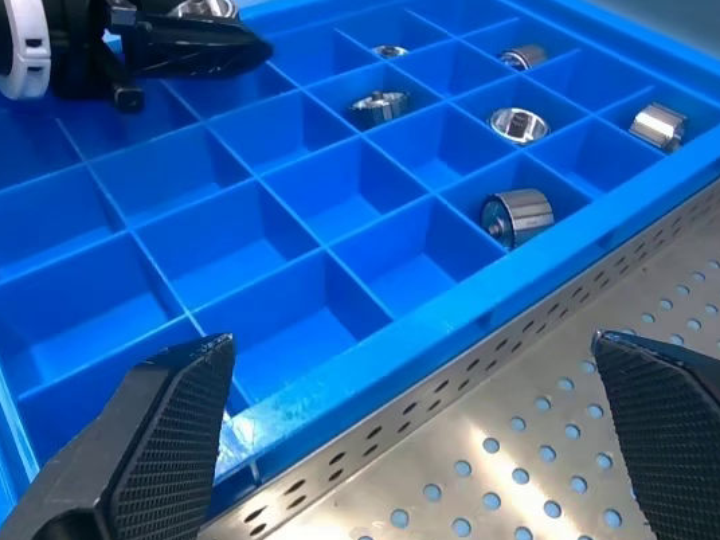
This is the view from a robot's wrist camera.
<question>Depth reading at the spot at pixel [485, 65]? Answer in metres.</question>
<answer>Approx. 0.326 m</answer>
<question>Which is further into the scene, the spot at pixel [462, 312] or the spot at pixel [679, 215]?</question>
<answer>The spot at pixel [679, 215]</answer>
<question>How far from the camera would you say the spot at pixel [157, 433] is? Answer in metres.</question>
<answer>Approx. 0.068 m</answer>
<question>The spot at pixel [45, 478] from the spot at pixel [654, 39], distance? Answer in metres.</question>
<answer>Approx. 0.360 m</answer>
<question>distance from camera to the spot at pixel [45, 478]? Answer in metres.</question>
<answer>Approx. 0.059 m</answer>
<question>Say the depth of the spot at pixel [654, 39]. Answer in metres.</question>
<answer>Approx. 0.310 m</answer>
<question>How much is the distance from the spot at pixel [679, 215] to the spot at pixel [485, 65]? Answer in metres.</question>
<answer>Approx. 0.143 m</answer>
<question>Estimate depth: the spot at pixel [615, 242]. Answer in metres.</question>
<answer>Approx. 0.223 m</answer>
